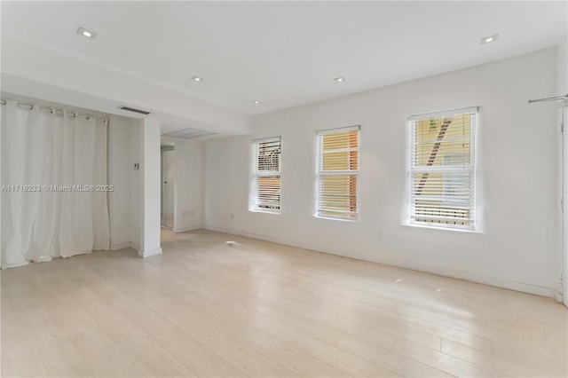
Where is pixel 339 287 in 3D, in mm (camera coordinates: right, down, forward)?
(676, 1196, 3037)

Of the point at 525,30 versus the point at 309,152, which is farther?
the point at 309,152

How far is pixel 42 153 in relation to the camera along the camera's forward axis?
3.94 m

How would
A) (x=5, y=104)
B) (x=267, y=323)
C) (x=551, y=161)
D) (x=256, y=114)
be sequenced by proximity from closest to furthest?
1. (x=267, y=323)
2. (x=551, y=161)
3. (x=5, y=104)
4. (x=256, y=114)

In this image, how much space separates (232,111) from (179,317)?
389 centimetres

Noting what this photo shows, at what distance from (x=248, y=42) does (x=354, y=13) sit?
1079 mm

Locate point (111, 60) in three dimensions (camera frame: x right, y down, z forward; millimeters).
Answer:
(-2071, -1539, 2988)

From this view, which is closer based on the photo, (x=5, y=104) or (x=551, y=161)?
(x=551, y=161)

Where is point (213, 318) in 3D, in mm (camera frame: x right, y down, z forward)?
(-652, 1202, 2303)

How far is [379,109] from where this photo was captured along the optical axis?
154 inches

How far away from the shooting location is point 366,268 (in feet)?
12.1

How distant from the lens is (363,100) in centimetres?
407

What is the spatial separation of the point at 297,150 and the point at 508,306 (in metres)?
3.66

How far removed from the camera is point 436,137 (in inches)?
139

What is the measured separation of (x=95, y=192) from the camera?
14.9 ft

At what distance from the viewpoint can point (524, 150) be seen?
289 centimetres

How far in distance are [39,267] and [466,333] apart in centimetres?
534

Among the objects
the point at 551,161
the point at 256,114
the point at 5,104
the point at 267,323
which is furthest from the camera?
the point at 256,114

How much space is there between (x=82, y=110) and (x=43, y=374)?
423 cm

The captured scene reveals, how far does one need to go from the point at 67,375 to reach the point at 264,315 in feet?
4.72

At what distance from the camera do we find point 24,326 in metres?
2.16

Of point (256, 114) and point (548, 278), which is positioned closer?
point (548, 278)

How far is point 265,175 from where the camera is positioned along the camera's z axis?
5.50 m
